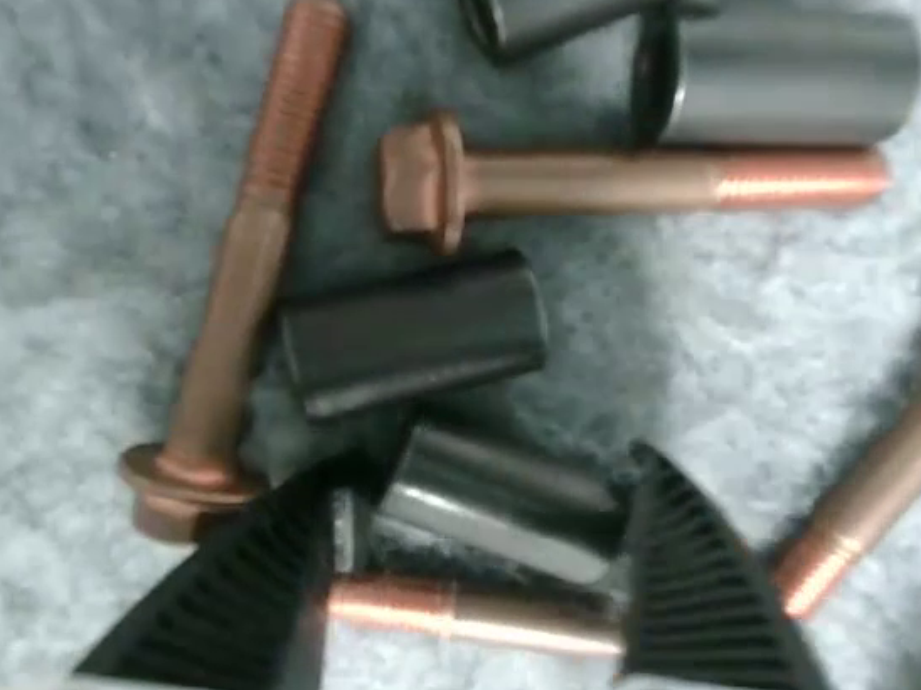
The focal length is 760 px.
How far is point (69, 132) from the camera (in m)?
0.10
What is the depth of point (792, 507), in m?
0.12
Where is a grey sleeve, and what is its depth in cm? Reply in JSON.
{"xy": [499, 504], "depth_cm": 10.5}
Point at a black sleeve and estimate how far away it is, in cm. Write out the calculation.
Location: (416, 332)
Opposite edges: (288, 368), (540, 304)
Apparent size = √((540 − 288)² + (368 − 304)²) = 260 px
Real size ≈ 3.3 cm
Distance from the camera = focal length × real size / apparent size = 760 × 3.3 / 260 = 9.6 cm
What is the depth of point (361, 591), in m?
0.11
